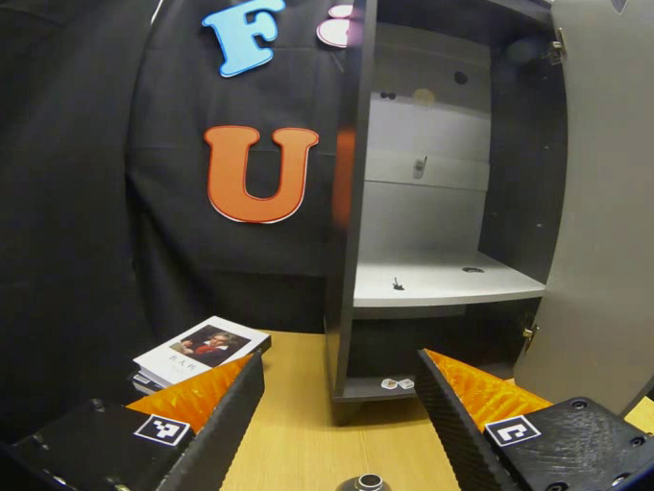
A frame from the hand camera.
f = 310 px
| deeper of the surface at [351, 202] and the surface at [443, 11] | surface at [443, 11] |
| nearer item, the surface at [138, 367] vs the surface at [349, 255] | surface at [349, 255] |
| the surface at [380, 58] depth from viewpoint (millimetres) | 562 |
